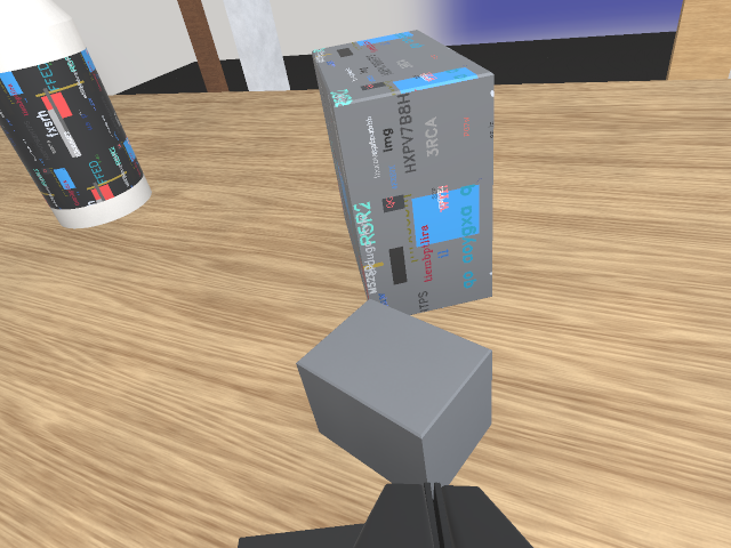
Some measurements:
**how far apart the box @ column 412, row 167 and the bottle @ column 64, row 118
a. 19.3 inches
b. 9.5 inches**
b

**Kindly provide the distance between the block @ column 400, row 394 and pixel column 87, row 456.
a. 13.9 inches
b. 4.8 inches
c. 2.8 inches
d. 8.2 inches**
b

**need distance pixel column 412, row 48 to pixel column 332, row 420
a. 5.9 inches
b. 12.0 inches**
a

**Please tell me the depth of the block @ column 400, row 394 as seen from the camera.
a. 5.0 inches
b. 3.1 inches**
a

